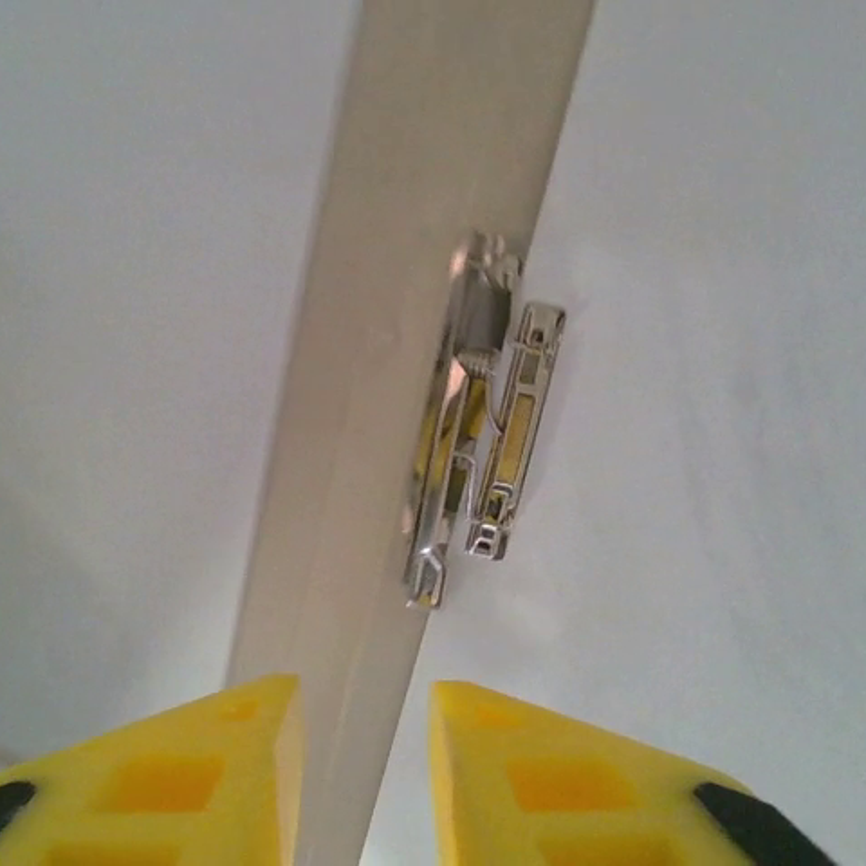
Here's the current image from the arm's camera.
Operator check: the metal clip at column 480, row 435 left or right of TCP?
right
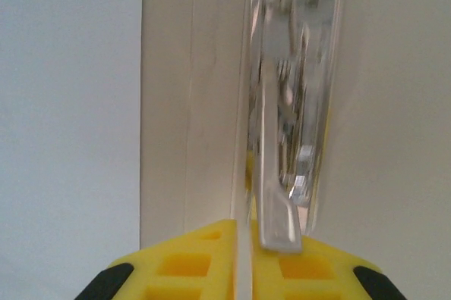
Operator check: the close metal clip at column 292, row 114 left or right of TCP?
right
